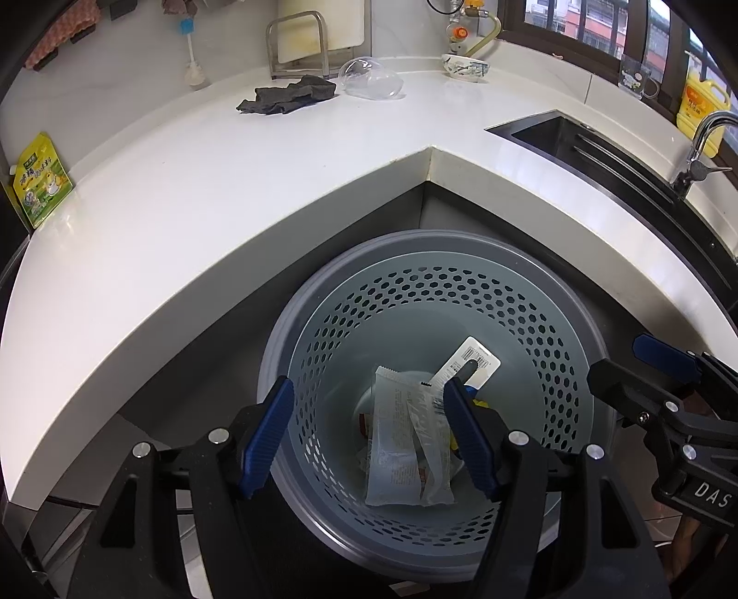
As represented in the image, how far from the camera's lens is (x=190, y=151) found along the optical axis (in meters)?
0.23

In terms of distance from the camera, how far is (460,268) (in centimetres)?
25.4

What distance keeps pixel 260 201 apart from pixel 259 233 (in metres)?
0.03

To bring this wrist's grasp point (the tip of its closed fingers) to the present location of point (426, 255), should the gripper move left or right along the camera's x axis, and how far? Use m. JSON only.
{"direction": "right", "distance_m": 0.051}

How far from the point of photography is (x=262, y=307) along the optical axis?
7.53 inches

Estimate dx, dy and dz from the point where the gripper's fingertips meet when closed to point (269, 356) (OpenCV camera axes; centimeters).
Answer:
(-6.5, -0.4, 4.4)

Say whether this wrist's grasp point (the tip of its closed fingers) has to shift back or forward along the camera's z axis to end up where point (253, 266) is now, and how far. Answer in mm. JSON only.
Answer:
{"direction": "forward", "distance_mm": 22}

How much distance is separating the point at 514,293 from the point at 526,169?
0.382 ft

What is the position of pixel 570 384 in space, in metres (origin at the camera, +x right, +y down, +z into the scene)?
(0.179, 0.066, 0.199)

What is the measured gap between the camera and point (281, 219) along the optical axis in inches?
5.81

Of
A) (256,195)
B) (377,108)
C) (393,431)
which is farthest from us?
(377,108)

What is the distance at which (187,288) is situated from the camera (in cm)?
12.3

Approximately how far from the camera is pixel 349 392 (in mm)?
310

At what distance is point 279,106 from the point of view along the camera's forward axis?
0.27m

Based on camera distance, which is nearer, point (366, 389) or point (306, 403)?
point (306, 403)

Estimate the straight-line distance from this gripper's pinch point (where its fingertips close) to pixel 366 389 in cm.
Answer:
19.5

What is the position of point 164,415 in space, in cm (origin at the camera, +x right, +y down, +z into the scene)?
(-15.6, 8.1, 16.3)

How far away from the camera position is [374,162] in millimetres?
183

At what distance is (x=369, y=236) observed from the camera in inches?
9.38

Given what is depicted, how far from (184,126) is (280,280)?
403 millimetres

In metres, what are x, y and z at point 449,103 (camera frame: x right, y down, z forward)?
(0.112, -0.287, 0.305)

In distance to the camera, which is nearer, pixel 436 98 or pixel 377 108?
pixel 377 108

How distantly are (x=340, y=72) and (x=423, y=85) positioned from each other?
183 millimetres

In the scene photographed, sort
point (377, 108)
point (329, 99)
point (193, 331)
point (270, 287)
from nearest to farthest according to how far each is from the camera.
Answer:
point (193, 331), point (270, 287), point (377, 108), point (329, 99)

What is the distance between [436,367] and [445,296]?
11.1 cm

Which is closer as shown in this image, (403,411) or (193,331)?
(193,331)

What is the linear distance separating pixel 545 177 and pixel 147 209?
0.34 meters
